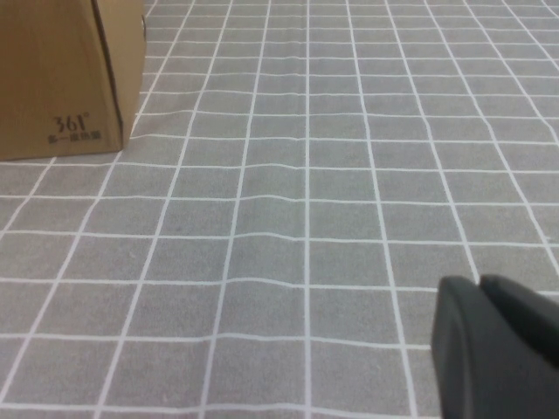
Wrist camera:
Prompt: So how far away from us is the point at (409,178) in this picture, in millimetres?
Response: Seen from the camera, the point at (409,178) lies at a depth of 385 millimetres.

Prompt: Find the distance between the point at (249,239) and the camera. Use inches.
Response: The z-distance from the camera to the point at (249,239) is 13.2 inches.

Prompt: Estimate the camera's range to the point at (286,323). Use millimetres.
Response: Looking through the camera, the point at (286,323) is about 285 millimetres away.

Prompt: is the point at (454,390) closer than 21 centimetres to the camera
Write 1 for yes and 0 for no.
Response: 1

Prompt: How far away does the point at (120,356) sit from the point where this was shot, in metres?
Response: The distance between the lens and the point at (120,356) is 0.271 metres.

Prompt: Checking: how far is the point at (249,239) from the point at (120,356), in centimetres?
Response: The segment joining the point at (249,239) and the point at (120,356) has a length of 10.7 centimetres.

